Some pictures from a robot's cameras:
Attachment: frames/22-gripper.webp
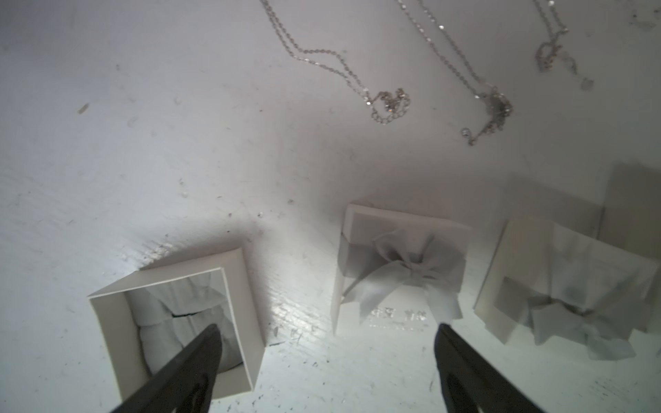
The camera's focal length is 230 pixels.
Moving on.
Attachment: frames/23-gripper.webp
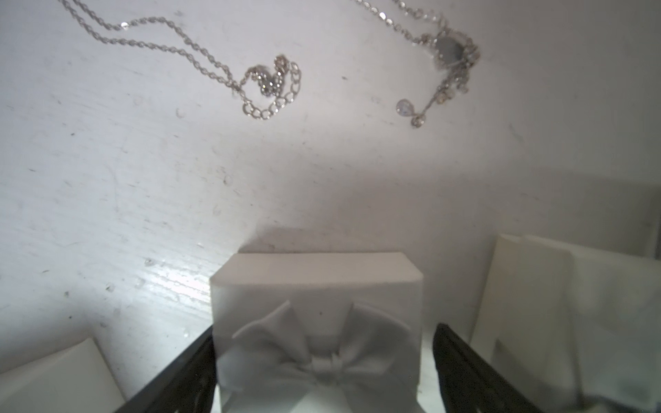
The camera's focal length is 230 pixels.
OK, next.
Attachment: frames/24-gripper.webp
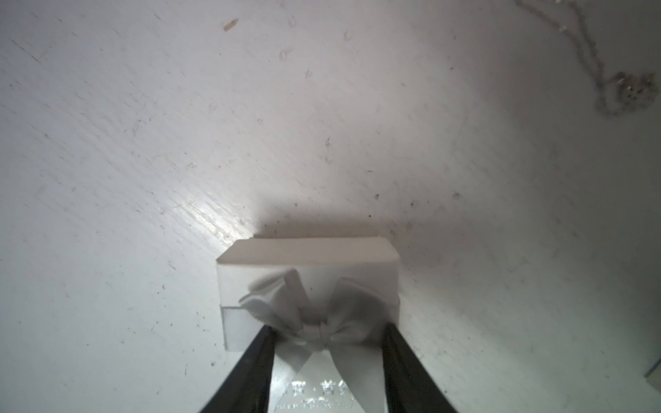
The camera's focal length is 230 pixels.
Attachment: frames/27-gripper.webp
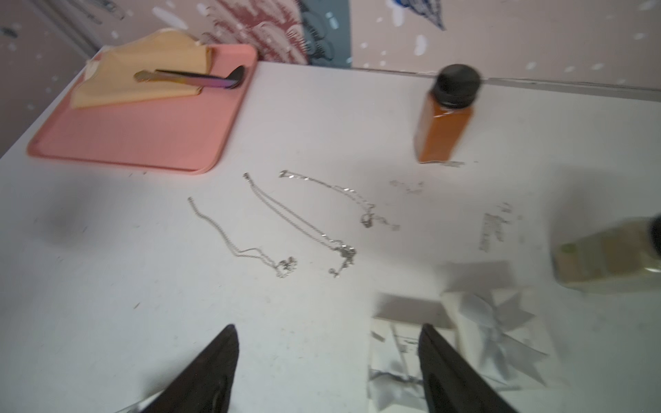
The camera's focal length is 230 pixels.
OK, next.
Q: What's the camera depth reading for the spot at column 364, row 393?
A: 22.4 centimetres
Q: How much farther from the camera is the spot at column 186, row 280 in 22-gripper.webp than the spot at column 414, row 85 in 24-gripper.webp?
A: 2.7 centimetres
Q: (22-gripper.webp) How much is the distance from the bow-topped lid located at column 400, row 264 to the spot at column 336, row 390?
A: 11.0 centimetres
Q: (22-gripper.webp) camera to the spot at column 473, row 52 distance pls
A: 15.4 centimetres
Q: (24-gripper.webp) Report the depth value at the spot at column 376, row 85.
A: 11.2 centimetres
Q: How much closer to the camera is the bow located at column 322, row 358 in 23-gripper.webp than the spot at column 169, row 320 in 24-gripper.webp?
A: 5.8 centimetres
